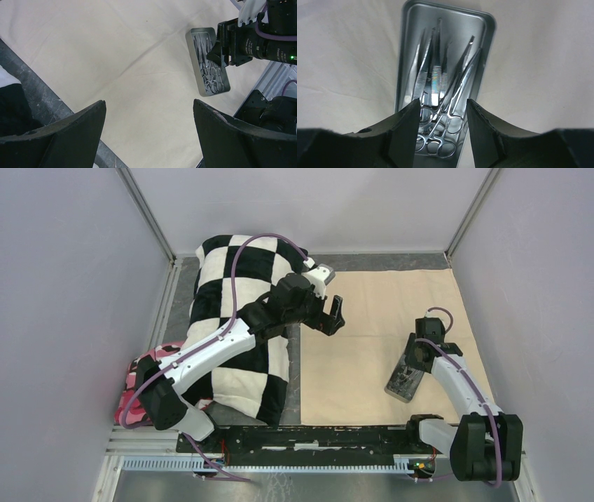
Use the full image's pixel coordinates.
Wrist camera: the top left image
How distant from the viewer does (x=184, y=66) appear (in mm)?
437

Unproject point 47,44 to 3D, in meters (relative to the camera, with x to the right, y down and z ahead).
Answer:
(-0.242, -0.093, 0.349)

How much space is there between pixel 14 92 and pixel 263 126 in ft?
1.762

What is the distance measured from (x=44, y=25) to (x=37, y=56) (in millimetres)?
78

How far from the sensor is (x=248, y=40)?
0.289 metres

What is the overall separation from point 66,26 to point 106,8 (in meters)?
0.112

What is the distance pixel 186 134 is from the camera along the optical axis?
0.406m

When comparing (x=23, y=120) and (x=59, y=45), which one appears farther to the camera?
(x=59, y=45)

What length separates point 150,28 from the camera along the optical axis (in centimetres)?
42.8

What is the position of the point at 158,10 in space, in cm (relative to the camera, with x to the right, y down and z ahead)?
(2.2, -22.0, 44.5)

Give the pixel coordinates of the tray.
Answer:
[196,59]

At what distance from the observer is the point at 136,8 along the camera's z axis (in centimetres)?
42.6

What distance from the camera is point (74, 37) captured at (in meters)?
0.368

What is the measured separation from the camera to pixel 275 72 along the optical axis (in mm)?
534

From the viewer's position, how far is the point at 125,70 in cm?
38.9

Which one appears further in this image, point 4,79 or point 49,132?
point 4,79

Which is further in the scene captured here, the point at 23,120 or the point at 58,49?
the point at 58,49

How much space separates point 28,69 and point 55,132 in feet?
1.154
